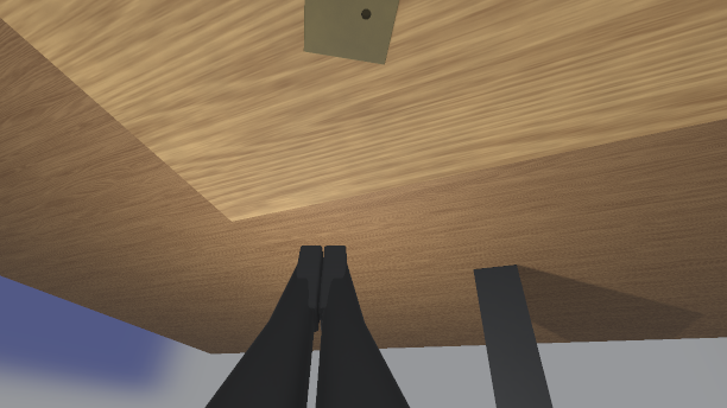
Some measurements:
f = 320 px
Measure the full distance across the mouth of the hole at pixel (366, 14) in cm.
0.8 centimeters
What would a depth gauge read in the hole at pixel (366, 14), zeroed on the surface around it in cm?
0.7 centimeters
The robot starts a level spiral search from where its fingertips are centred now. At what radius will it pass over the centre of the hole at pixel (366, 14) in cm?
1.4 centimeters
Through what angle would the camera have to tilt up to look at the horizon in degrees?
39°
